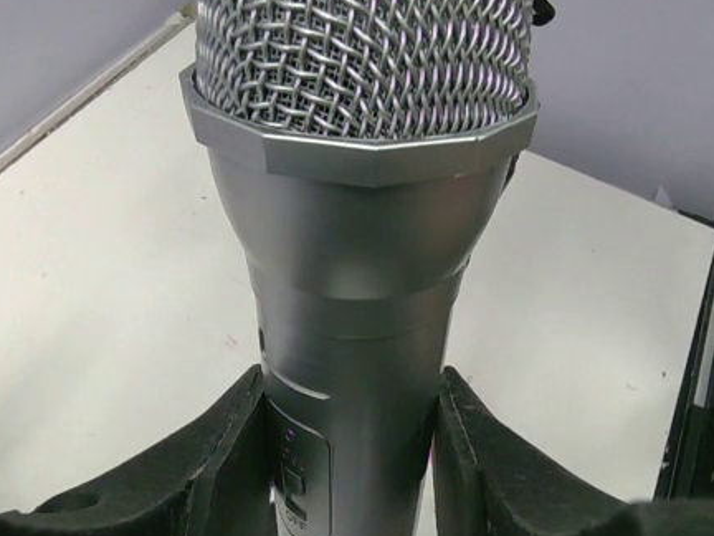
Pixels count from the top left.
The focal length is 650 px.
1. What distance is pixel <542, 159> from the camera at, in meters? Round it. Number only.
0.77
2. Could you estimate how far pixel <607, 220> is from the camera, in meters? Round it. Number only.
0.72
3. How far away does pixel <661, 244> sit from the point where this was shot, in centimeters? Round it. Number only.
70
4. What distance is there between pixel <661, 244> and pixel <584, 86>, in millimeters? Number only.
198
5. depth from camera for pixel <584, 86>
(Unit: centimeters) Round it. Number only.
73
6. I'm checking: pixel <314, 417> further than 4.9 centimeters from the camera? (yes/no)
yes
